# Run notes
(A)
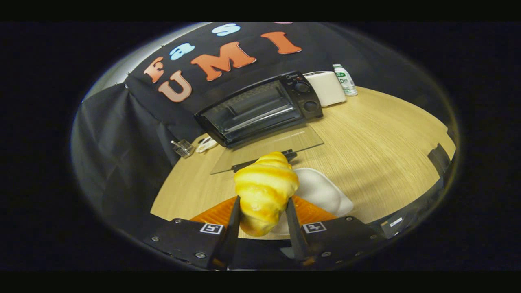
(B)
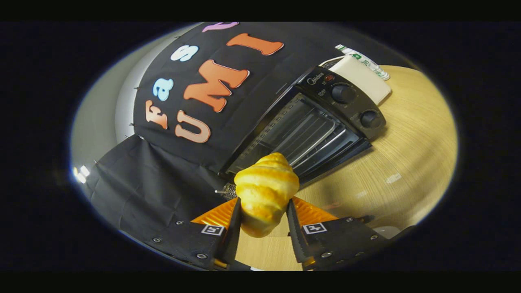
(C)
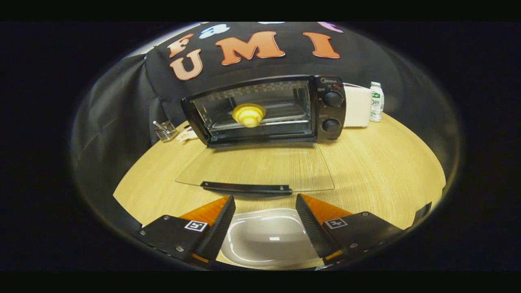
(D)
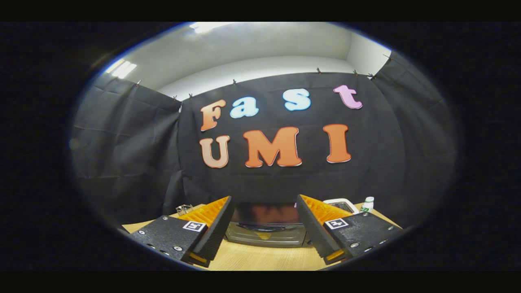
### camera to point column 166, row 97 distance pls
around 101.7 centimeters

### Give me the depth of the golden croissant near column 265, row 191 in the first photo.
around 11.3 centimeters

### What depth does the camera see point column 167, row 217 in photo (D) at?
around 6.9 centimeters

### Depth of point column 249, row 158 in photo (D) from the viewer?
around 96.7 centimeters

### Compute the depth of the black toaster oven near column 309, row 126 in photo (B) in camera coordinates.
around 29.3 centimeters

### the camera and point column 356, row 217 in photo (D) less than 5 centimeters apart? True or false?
false

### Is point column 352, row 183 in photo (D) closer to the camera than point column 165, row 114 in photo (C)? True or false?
true

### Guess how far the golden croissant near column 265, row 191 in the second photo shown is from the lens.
around 11.2 centimeters

